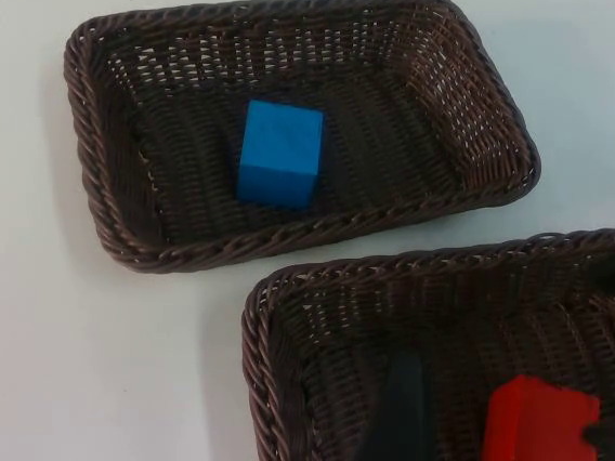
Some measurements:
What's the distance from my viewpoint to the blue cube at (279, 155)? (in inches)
16.5 inches
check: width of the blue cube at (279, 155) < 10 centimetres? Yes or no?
yes
